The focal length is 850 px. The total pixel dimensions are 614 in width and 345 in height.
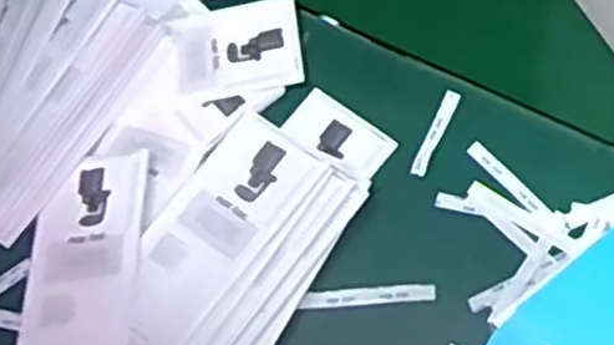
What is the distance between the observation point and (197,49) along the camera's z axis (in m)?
0.650

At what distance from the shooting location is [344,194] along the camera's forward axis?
57.0cm

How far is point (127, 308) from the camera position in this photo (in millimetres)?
576

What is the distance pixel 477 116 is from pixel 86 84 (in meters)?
0.277

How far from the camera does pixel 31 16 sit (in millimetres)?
656

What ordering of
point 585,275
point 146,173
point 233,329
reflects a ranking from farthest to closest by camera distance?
point 146,173 → point 233,329 → point 585,275

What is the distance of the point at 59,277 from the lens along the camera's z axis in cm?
59.8

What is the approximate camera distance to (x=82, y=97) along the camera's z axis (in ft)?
2.079

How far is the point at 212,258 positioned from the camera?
0.572 meters

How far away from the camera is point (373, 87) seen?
0.614 meters

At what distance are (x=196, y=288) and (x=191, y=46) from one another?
188 millimetres

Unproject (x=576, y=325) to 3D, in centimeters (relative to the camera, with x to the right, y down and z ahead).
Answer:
(8.7, 5.0, 26.8)

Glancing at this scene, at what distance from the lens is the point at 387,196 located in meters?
0.579

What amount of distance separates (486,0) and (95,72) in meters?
0.304

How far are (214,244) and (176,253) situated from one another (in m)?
0.027

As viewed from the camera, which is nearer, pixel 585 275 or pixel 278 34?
pixel 585 275

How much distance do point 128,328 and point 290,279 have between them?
0.104m

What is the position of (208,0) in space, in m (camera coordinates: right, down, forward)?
(-0.074, -0.133, 0.676)

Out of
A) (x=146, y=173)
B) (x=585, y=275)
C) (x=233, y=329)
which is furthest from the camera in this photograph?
(x=146, y=173)

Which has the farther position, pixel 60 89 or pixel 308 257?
pixel 60 89

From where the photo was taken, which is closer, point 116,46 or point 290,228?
point 290,228

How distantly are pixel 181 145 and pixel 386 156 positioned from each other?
15.0 centimetres

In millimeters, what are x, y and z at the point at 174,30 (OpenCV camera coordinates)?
(-96, -106, 655)
